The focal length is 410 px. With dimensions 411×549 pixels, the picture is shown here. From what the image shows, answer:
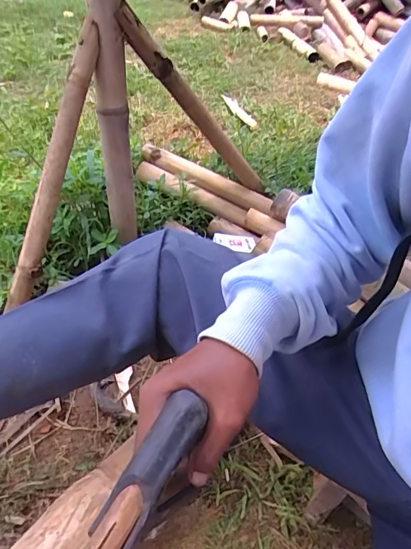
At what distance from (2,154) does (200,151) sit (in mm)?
530

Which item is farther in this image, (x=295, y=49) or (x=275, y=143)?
(x=295, y=49)

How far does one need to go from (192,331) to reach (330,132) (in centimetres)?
25.9

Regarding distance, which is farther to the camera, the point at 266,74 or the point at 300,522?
the point at 266,74

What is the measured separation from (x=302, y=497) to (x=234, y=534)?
0.124m

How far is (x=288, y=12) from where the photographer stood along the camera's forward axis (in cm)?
208.5

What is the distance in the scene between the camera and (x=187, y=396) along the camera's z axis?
0.293 m

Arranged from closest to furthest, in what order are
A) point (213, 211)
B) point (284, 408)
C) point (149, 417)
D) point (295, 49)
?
point (149, 417) < point (284, 408) < point (213, 211) < point (295, 49)

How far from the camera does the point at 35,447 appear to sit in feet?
2.186

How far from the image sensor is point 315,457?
421 millimetres

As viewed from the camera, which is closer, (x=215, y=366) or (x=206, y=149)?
(x=215, y=366)

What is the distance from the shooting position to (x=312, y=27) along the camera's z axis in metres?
2.010

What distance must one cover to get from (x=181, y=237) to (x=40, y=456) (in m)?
0.437

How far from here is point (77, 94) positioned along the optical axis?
2.177 feet

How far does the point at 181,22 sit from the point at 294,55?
0.615 metres

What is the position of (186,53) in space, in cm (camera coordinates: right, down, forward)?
(-8.3, -95.9, 177.1)

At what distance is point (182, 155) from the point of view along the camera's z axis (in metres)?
1.138

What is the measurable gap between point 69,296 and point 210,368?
239mm

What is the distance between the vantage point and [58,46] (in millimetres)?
1669

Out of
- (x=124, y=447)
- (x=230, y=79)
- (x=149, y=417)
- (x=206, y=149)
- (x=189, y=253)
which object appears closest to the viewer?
(x=149, y=417)

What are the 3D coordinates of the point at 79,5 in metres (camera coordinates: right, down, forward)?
(-0.661, -1.407, 2.130)

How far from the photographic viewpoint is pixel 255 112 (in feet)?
4.709

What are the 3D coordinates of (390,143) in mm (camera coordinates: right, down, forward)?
(143, -101, 314)
